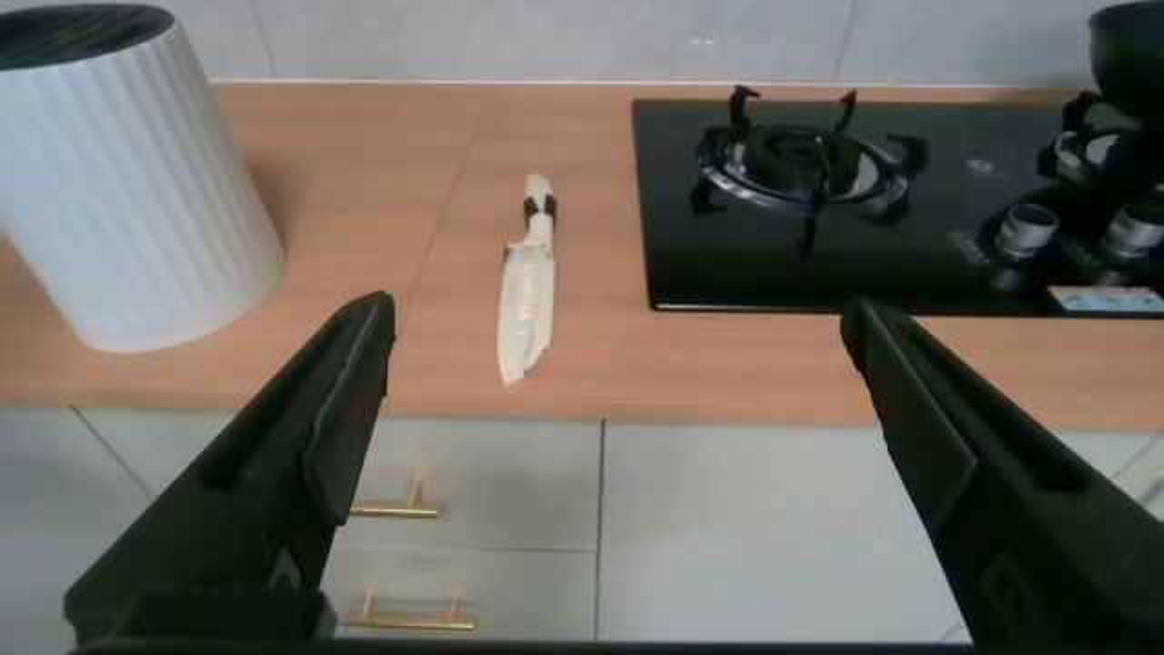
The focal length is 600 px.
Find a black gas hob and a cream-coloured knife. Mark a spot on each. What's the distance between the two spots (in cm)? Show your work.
Black gas hob: pixel (873, 173), depth ≈ 61.5 cm
Cream-coloured knife: pixel (524, 282), depth ≈ 46.8 cm
Difference in the image plane ≈ 36.8 cm
Depth difference = 61.5 - 46.8 = 14.7 cm
Total distance = sqrt(difference in the image plane^2 + depth difference^2) = sqrt(36.8^2 + 14.7^2) = 39.6 cm
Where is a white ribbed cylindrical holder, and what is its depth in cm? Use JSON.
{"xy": [133, 173], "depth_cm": 36.3}
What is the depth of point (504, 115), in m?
0.731
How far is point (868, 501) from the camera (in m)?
0.523
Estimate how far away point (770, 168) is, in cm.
60.1
